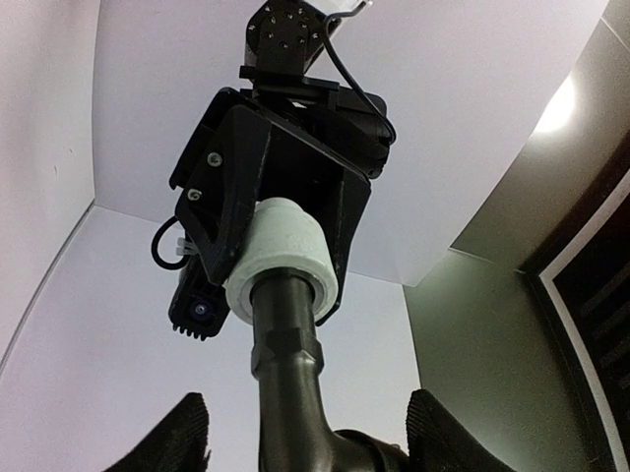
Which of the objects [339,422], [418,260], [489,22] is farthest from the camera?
[418,260]

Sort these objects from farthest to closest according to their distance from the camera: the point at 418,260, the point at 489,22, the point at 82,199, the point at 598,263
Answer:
the point at 598,263, the point at 418,260, the point at 82,199, the point at 489,22

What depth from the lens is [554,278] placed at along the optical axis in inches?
56.33

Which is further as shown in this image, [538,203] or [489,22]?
[538,203]

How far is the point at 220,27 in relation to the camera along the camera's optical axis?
52.7cm

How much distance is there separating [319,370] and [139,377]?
0.621 meters

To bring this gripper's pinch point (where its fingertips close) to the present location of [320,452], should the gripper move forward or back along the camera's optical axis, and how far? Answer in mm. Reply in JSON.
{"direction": "back", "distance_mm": 29}

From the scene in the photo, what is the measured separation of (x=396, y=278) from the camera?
38.99 inches

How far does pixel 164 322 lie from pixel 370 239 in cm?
54.5

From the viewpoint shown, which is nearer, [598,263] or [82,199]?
[82,199]

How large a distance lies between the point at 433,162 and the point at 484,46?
0.942 feet

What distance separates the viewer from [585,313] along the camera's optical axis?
120.5 cm

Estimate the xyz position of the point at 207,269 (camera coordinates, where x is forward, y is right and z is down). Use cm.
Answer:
(11.5, -3.5, 1.2)

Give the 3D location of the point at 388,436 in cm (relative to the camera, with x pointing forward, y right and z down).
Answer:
(64.9, 17.8, 44.1)

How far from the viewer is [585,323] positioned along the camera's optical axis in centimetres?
118.4

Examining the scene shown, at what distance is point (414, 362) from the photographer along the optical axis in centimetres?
81.9

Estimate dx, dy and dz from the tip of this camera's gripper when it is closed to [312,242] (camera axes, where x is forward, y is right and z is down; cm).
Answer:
(2.0, -0.1, -4.9)

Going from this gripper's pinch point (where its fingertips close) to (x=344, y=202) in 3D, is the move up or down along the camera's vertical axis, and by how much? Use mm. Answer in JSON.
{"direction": "up", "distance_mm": 67}

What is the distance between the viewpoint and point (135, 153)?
2.296 feet

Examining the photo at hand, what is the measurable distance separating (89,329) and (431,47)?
0.875 m

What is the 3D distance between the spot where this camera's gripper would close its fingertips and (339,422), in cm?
64.7

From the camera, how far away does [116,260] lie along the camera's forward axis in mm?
714

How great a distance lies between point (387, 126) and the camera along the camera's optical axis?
0.253 m

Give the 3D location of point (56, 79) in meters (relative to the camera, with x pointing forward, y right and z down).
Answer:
(0.422, -0.425, -0.267)

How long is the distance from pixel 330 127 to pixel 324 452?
222 mm

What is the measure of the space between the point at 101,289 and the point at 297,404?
2.407 feet
